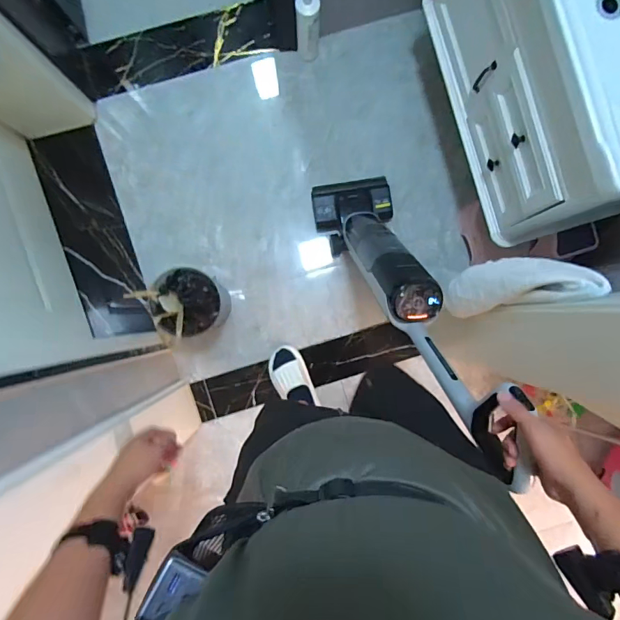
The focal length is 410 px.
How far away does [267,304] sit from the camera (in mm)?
1487

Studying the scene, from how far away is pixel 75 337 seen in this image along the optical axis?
1401 millimetres

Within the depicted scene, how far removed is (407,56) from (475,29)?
53.0 centimetres

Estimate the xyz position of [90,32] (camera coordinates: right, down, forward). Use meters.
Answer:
(-0.813, -1.028, 1.573)

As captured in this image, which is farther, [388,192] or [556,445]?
[388,192]

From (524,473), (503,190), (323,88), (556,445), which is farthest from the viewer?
(323,88)

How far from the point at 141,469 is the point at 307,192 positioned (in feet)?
3.734

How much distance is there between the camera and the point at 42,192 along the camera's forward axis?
4.725ft

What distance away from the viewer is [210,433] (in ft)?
4.766

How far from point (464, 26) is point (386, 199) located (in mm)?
530

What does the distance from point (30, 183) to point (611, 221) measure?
1.869 meters

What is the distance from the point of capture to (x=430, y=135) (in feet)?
4.970

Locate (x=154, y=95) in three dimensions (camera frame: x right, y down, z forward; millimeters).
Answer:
(-579, -800, 1567)

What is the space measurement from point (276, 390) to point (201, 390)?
0.878ft

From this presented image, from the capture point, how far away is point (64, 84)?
134.3 cm

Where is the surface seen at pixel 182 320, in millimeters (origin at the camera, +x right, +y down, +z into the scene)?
(-357, 32, 1152)

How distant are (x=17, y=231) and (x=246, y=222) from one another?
698 mm

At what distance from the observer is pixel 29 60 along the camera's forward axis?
1.203 metres

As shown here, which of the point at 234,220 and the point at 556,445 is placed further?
the point at 234,220

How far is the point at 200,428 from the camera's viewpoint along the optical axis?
1455 millimetres

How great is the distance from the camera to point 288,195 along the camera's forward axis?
148.9cm

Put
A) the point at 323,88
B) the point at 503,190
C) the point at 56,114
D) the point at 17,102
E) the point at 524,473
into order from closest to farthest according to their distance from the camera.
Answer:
the point at 524,473
the point at 503,190
the point at 17,102
the point at 56,114
the point at 323,88

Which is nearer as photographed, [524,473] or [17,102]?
[524,473]
